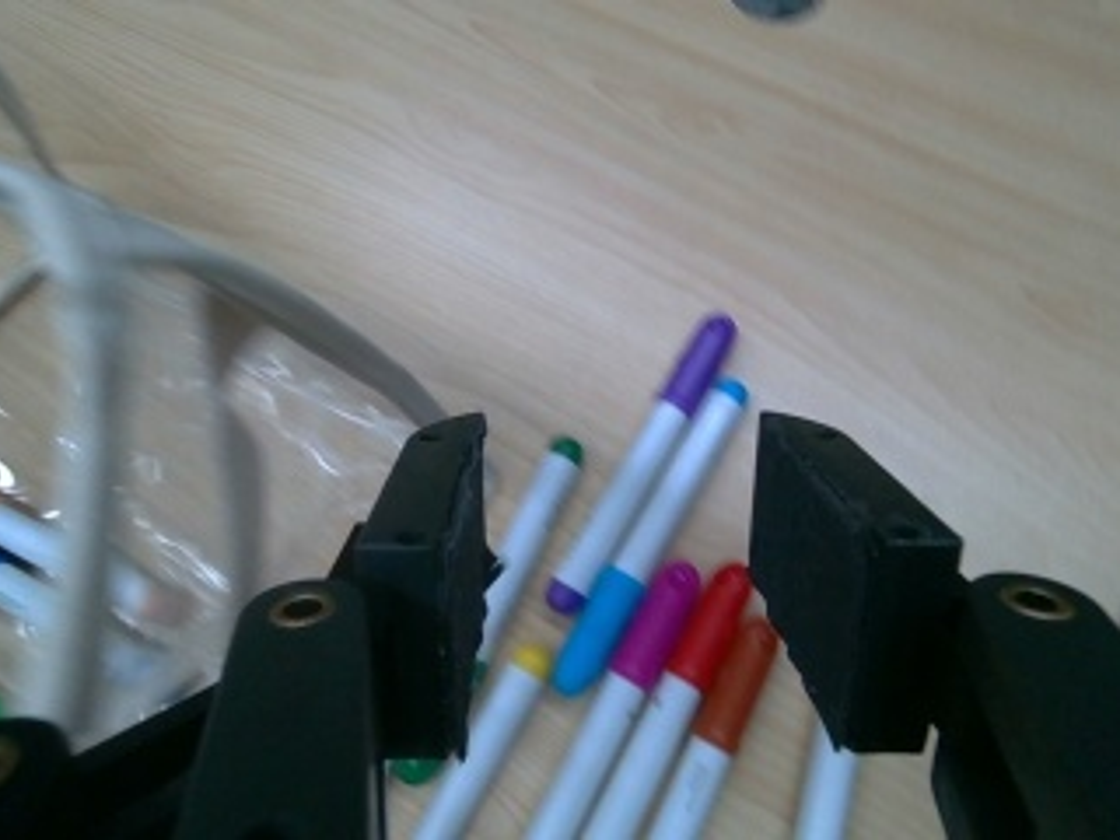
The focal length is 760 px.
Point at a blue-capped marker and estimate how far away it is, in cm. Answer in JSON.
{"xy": [600, 628], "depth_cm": 27.0}
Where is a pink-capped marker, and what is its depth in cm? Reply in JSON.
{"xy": [652, 638], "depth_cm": 26.7}
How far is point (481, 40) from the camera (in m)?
0.39
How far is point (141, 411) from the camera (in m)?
0.33
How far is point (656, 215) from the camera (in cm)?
34.5
